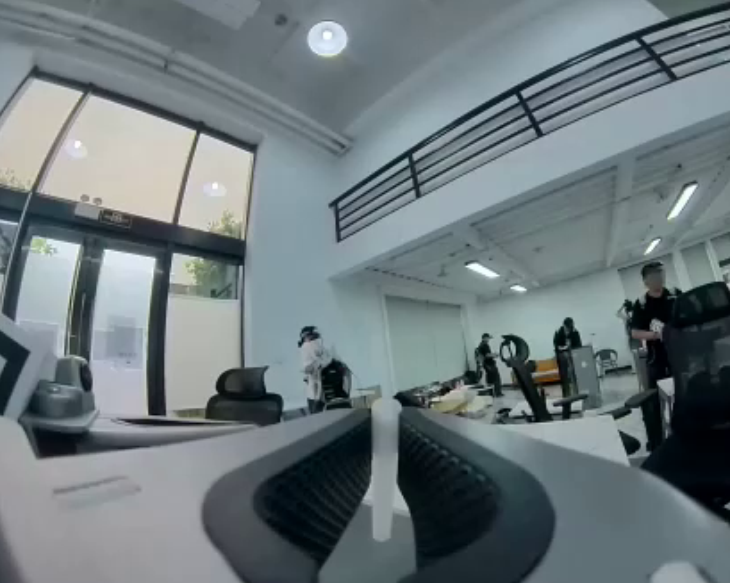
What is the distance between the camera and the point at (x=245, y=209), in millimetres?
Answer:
The depth is 3551 mm.
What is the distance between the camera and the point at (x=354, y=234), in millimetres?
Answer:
The depth is 3563 mm.
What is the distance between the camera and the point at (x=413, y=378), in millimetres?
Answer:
The depth is 4826 mm.
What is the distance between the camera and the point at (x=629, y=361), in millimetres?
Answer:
The depth is 4070 mm.
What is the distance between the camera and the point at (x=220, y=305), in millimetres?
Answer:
The depth is 3105 mm.
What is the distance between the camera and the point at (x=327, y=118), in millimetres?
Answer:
The depth is 4169 mm.
